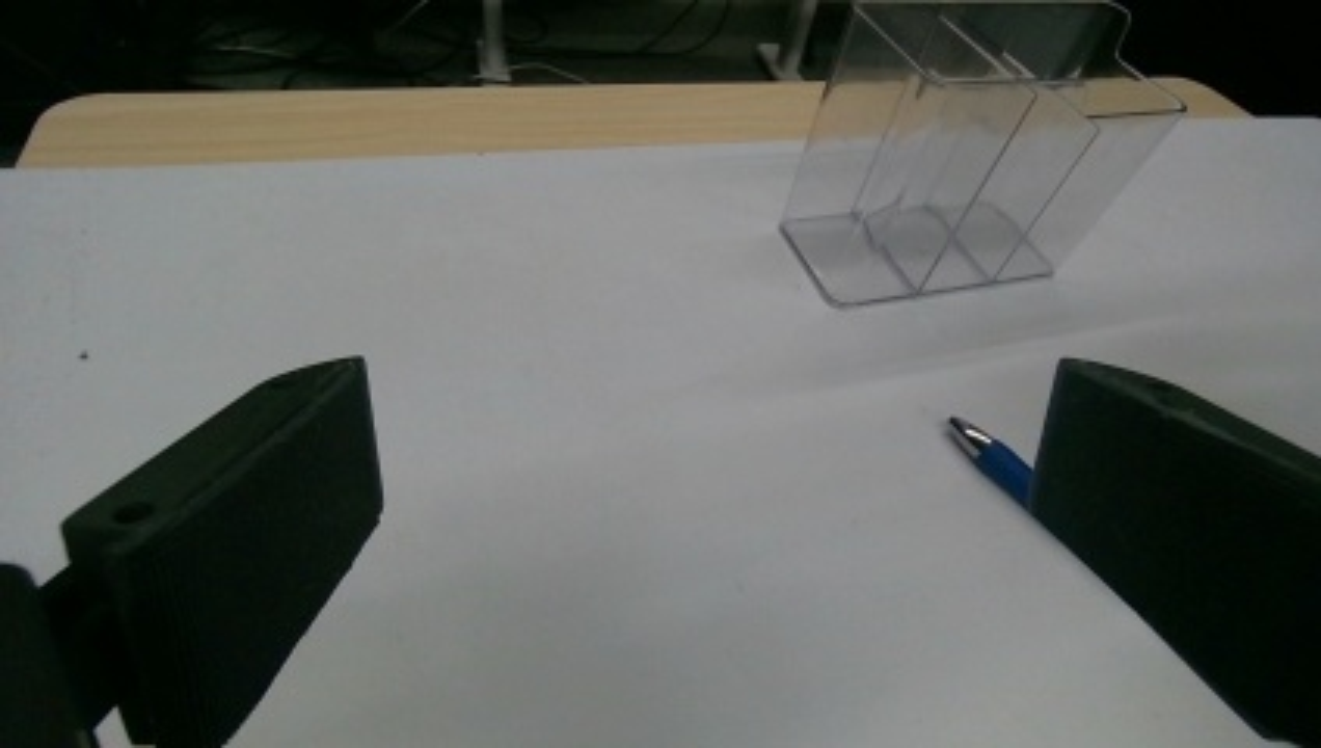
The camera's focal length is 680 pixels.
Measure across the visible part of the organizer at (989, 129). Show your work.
True span ≈ 13.5 cm
Edge pixels: (805, 152), (1151, 152)
Apparent span = 1151 - 805 = 346 px
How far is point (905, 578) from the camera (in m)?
0.214
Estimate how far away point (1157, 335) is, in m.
0.307
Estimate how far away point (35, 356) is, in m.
0.222
